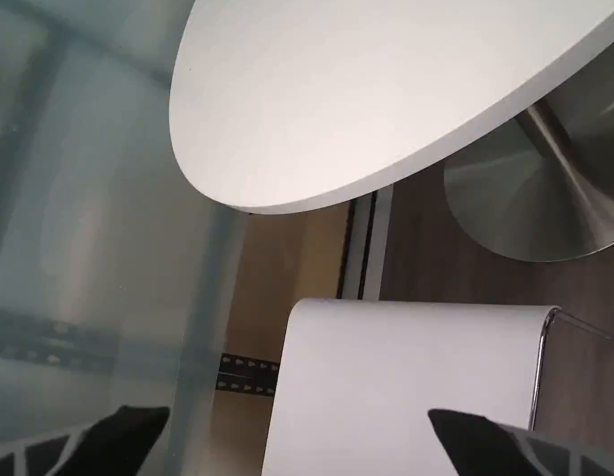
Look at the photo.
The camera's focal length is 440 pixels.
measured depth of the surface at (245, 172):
0.508m
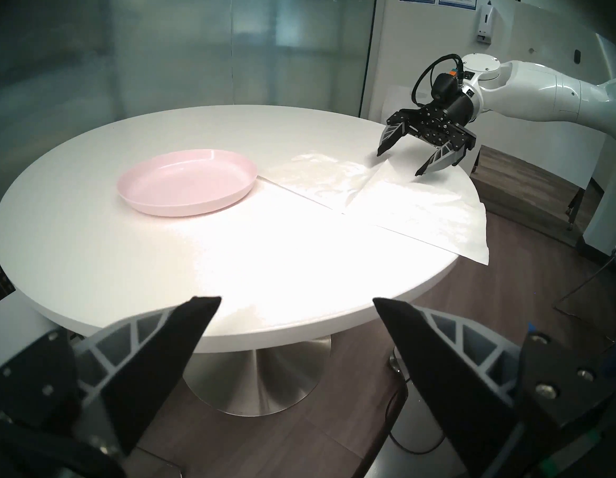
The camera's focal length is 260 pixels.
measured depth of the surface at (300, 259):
0.240m
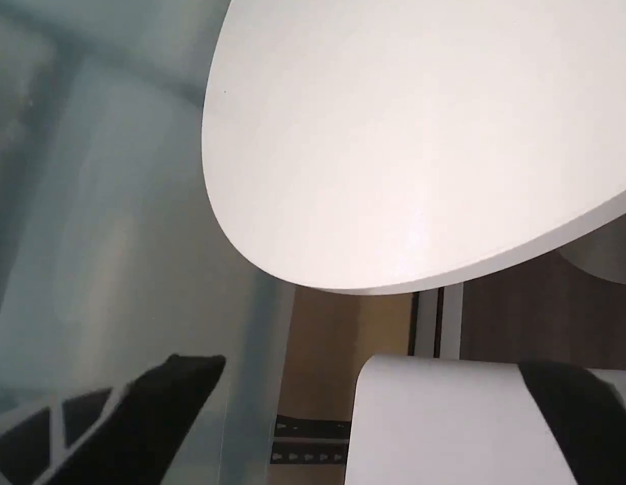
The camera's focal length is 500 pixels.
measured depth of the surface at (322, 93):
0.491m
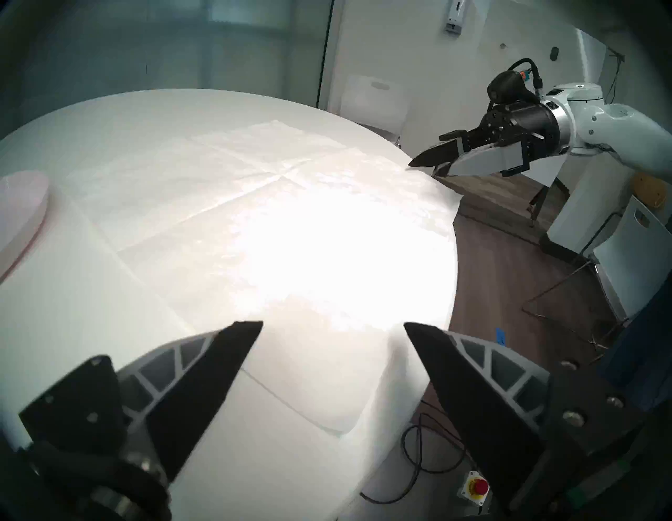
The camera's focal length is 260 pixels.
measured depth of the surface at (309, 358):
0.116m
